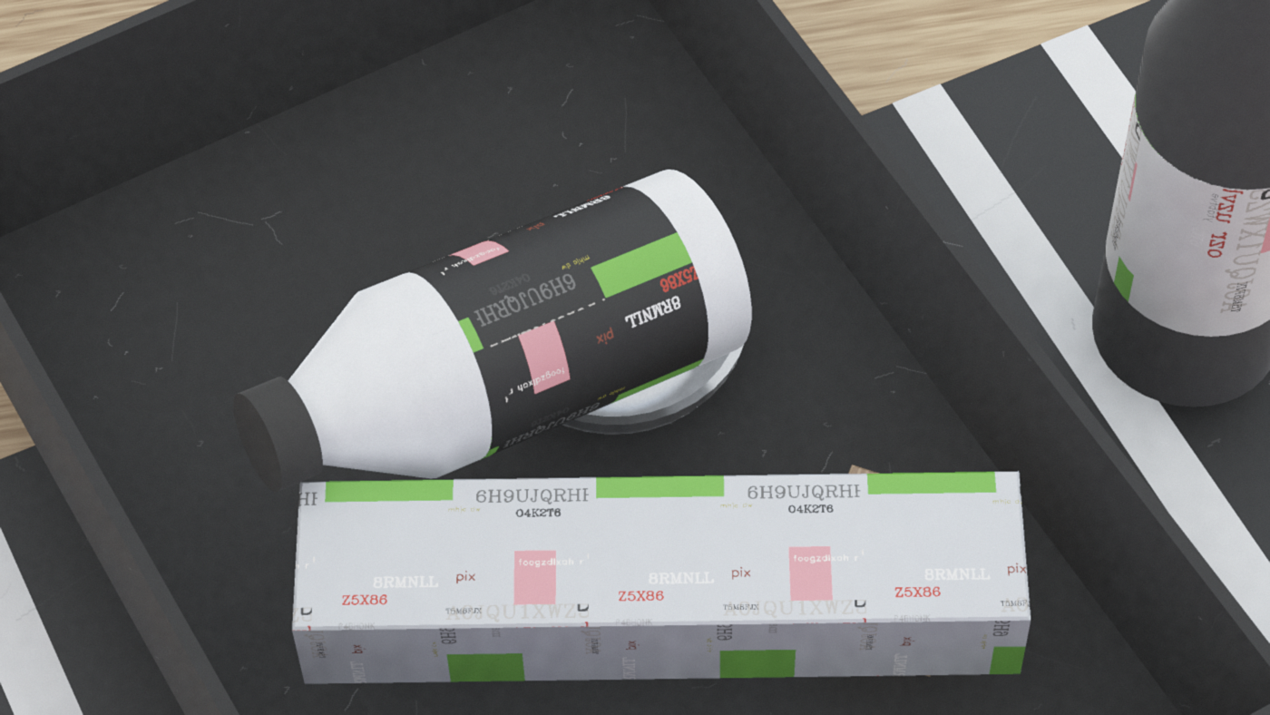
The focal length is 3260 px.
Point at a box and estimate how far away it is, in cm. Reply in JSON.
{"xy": [660, 577], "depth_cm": 90.7}
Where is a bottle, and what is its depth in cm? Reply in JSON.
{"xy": [508, 338], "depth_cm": 92.3}
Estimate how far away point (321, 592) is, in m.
0.907
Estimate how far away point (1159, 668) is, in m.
0.964
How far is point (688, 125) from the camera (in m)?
1.088
